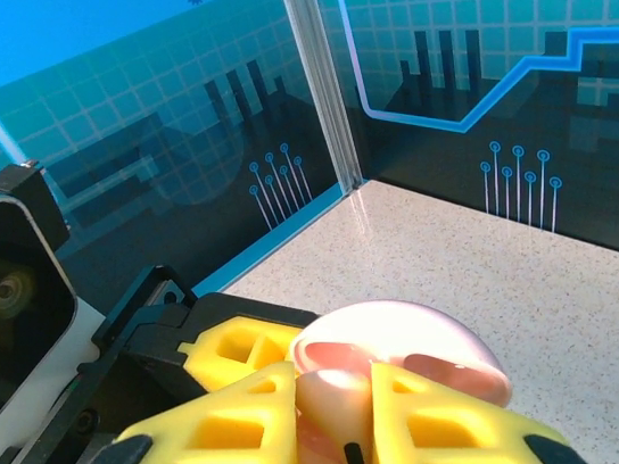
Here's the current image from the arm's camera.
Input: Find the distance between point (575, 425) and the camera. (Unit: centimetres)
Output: 43.4 centimetres
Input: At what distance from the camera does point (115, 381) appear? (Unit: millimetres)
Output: 132 millimetres
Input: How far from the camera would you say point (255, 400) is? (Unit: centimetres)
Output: 7.5 centimetres
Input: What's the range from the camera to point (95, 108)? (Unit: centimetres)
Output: 63.3 centimetres
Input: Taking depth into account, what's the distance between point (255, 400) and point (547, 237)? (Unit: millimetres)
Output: 679 millimetres
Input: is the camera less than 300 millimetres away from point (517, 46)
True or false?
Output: False
